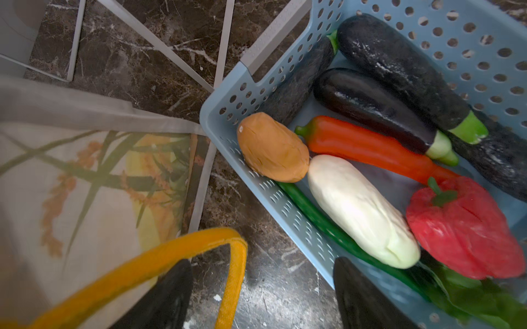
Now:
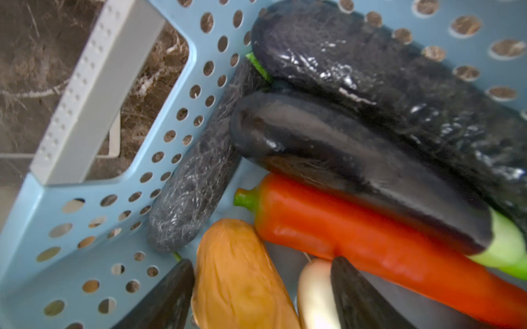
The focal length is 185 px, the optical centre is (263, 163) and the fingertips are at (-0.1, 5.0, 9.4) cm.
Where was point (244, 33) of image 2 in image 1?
[329, 23]
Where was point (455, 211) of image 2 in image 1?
[419, 129]
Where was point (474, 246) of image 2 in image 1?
[425, 146]
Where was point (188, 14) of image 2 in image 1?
[317, 6]
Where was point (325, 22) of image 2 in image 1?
[377, 30]
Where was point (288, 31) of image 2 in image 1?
[359, 30]
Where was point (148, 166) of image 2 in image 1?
[266, 84]
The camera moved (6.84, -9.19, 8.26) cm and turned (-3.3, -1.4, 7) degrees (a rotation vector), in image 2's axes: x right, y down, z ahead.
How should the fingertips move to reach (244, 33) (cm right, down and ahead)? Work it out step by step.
Same point in image 1: (329, 23)
Lens distortion: small
Corrected for the turn = (329, 23) rotated by (3.3, 1.4, -7) degrees = (318, -4)
Shift in x = 318 − 244 = 74 px
Pixels from centre = 318 − 263 = 55 px
Depth = (focal length × move right − pixels from centre × move ahead) ÷ shift = (185 × 6.84 − 55 × 8.26) ÷ 74 = (1265.4 − 454.3) ÷ 74 = 811.1 ÷ 74 = 11.0 cm
Right of the camera ≈ -1.1 cm
Down from the camera ≈ -7.3 cm
Offset = (right, down, depth) − fingertips = (-1.1, -7.3, 11.0) − (-0.1, 5.0, 9.4) = (-1.0, -12.3, 1.6) cm
If I closed now, would that point be between the fingertips? no
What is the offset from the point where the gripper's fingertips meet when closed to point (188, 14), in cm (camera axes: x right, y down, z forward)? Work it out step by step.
Same point in image 1: (317, 6)
Lens distortion: small
Corrected for the turn = (317, 6) rotated by (3.3, 1.4, -7) degrees = (304, -21)
Shift in x = 304 − 188 = 116 px
Pixels from centre = 304 − 263 = 41 px
Depth = (focal length × move right − pixels from centre × move ahead) ÷ shift = (185 × 6.84 − 41 × 8.26) ÷ 116 = (1265.4 − 338.66) ÷ 116 = 926.74 ÷ 116 = 8.0 cm
Right of the camera ≈ -3.3 cm
Down from the camera ≈ -6.1 cm
Offset = (right, down, depth) − fingertips = (-3.3, -6.1, 8.0) − (-0.1, 5.0, 9.4) = (-3.2, -11.1, -1.4) cm
If I closed now, would that point be between the fingertips? no
